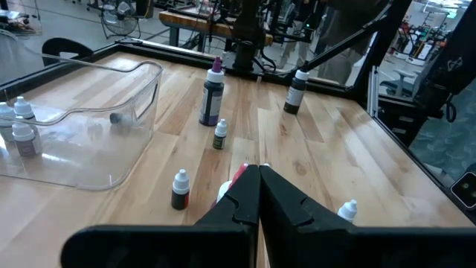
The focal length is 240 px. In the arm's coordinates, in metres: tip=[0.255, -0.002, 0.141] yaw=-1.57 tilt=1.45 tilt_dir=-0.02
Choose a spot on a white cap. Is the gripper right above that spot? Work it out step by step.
White cap: pixel (181, 185)
Going straight down, the gripper lands: below the picture
Gap right in the picture ≈ -0.054 m
Gap up in the picture ≈ 0.110 m
Picture right, in the arm's axes = (cos(yaw), sin(yaw)) = (cos(-1.57), sin(-1.57)) = (0.001, -1.000)
Picture up, in the arm's axes = (-sin(yaw), cos(yaw)) = (1.000, 0.001)
Move = gap right * picture right + gap up * picture up = -0.054 * (0.001, -1.000) + 0.110 * (1.000, 0.001) = (0.110, 0.054) m
Target = tip + move = (0.255, -0.002) + (0.110, 0.054) = (0.365, 0.052) m
Length of the move = sqrt(0.110^2 + 0.054^2) = 0.123 m
Lined up (within 0.02 m)? 0.123 >= 0.02, so no
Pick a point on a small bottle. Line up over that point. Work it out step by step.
Small bottle: pixel (213, 85)
Going straight down, the gripper lands: below the picture
Gap right in the picture ≈ -0.046 m
Gap up in the picture ≈ 0.300 m
Picture right, in the arm's axes = (cos(yaw), sin(yaw)) = (cos(-1.57), sin(-1.57)) = (0.001, -1.000)
Picture up, in the arm's axes = (-sin(yaw), cos(yaw)) = (1.000, 0.001)
Move = gap right * picture right + gap up * picture up = -0.046 * (0.001, -1.000) + 0.300 * (1.000, 0.001) = (0.300, 0.046) m
Target = tip + move = (0.255, -0.002) + (0.300, 0.046) = (0.555, 0.044) m
Length of the move = sqrt(0.300^2 + 0.046^2) = 0.304 m
Already lined up (within 0.02 m)? 0.304 >= 0.02, so no
